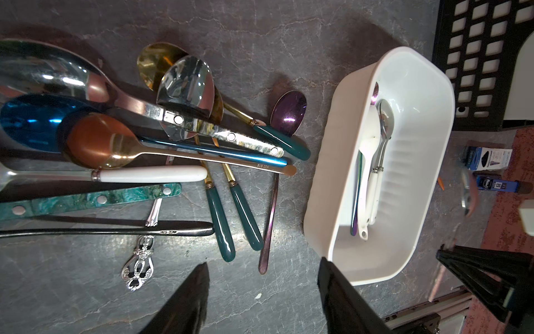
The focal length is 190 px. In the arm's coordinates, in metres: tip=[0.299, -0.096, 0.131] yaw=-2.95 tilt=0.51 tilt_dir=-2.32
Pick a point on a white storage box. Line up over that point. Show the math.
White storage box: at (414, 86)
Spot straight below the gripper: (221, 200)
Gap right in the image ≈ 0.249 m
Gap up in the image ≈ 0.120 m
Image right, in the arm's axes = (cos(yaw), sin(yaw)) = (cos(-2.95), sin(-2.95)) = (-0.982, -0.190)
Image up, in the arm's axes = (-sin(yaw), cos(yaw)) = (0.190, -0.982)
Move = gap right × image right + gap up × image up = 0.249 × (-0.982, -0.190) + 0.120 × (0.190, -0.982) = (-0.222, -0.165) m
Target = tip + move = (0.299, -0.096) + (-0.222, -0.165) = (0.077, -0.261) m
Distance to move = √((-0.222)² + (-0.165)²) = 0.277 m
Lined up before the move (within 0.02 m)? 0.277 ≥ 0.02, so no
